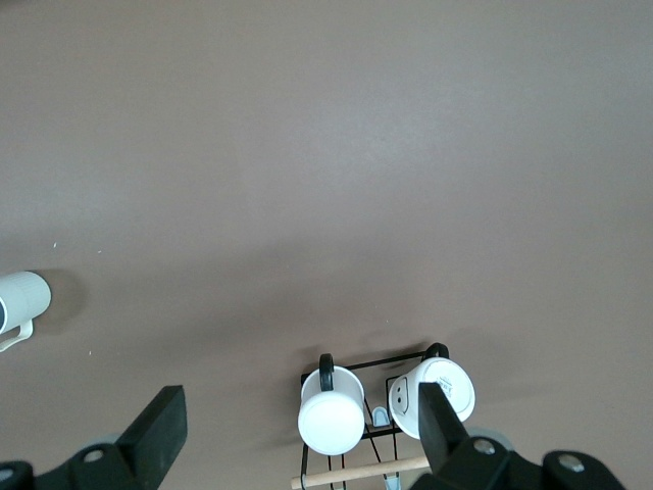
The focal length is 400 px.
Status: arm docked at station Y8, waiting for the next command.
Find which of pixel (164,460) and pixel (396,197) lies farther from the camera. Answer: It would be pixel (396,197).
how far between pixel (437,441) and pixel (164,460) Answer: About 9.0 cm apart.
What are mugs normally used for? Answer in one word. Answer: Drinking
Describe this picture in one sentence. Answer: Two white mugs sit on a black wire rack with a wooden bar, another white mug lies on the plain grey-beige surface at the left, and black gripper fingers show at the bottom.
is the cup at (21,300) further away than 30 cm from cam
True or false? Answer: True.
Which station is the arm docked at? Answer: The arm is docked at station Y8.
